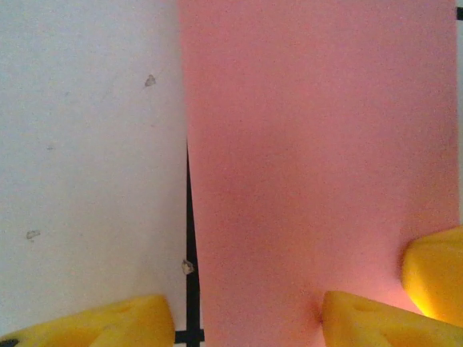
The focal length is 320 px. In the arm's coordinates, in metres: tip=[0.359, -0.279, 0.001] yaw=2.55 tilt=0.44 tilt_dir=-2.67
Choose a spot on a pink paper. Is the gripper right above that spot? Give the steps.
Pink paper: pixel (322, 106)
Going straight down, the gripper lands at: (239, 305)
Gap right in the picture ≈ 0.021 m
Gap up in the picture ≈ 0.057 m
Picture right, in the arm's axes = (cos(yaw), sin(yaw)) = (cos(2.55), sin(2.55)) = (-0.830, 0.558)
Picture up, in the arm's axes = (-sin(yaw), cos(yaw)) = (-0.558, -0.830)
Move = gap right × picture right + gap up × picture up = 0.021 × (-0.830, 0.558) + 0.057 × (-0.558, -0.830) = (-0.049, -0.036) m
Goal = tip + move = (0.359, -0.279) + (-0.049, -0.036) = (0.310, -0.315) m
Distance to move = √((-0.049)² + (-0.036)²) = 0.061 m
Lined up (within 0.02 m)? 0.061 ≥ 0.02, so no
